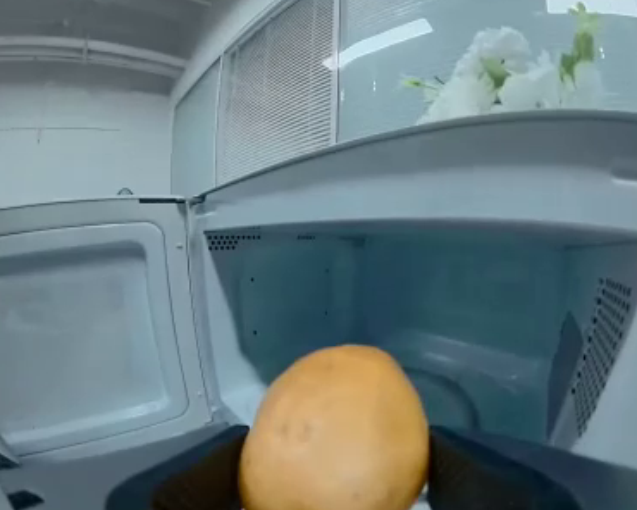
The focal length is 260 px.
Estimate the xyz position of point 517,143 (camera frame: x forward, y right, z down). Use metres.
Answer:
(0.065, 0.058, -0.036)

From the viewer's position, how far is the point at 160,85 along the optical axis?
2385mm

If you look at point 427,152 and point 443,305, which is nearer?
point 427,152

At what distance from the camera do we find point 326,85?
104.2 cm

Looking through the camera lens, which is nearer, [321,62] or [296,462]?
[296,462]

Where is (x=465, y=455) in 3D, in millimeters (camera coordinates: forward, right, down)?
(51, 40, 53)

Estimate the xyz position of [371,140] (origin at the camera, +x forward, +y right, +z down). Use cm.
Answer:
(10.2, 2.0, -4.7)

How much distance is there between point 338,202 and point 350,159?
0.02m

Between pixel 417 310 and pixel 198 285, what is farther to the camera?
pixel 417 310

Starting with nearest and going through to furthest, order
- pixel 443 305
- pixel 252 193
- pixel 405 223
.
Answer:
pixel 405 223, pixel 252 193, pixel 443 305

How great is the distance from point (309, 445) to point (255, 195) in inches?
5.73

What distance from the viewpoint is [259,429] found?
0.223 ft

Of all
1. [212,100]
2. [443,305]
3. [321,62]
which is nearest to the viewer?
[443,305]

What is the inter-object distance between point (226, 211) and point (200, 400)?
0.643ft

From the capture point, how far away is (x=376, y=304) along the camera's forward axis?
0.40 metres

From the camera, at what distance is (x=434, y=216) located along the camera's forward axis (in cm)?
8.7

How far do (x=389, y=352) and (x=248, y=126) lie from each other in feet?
4.92

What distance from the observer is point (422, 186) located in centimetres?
8.9

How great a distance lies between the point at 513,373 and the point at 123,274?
0.44m

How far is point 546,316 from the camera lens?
0.769ft

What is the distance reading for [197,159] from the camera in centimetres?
198.9

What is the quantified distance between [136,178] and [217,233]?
9.075 ft

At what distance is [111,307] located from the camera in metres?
0.20
